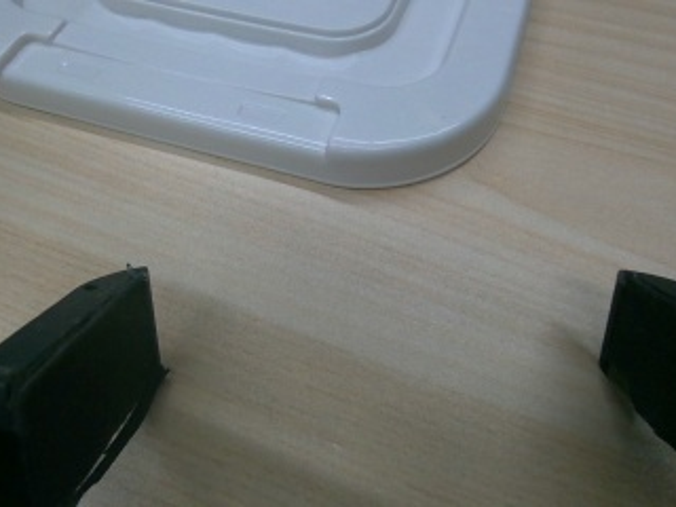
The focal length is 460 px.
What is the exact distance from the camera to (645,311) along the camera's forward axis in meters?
0.07

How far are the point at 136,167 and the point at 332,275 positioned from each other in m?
0.06

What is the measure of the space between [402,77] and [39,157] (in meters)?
0.10

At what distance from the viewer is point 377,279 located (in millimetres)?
106

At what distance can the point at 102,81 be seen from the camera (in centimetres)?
12.1

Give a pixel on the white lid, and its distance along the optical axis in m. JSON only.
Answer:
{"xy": [313, 96], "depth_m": 0.117}

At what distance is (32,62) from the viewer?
0.408 feet

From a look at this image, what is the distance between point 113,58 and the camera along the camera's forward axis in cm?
12.6

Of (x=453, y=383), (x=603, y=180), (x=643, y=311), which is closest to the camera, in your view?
(x=643, y=311)

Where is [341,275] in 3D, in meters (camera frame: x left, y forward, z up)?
(-0.001, 0.106, -0.005)

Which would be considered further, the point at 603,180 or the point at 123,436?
the point at 603,180

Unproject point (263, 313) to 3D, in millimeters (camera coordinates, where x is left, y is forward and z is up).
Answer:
(17, 102, -13)

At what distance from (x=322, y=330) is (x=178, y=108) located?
67 mm

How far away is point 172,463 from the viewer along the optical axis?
88mm

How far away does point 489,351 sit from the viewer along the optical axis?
3.87 inches

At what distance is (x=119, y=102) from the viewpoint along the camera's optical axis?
0.12 metres

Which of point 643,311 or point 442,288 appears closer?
point 643,311

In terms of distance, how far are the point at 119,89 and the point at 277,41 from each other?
0.04 metres
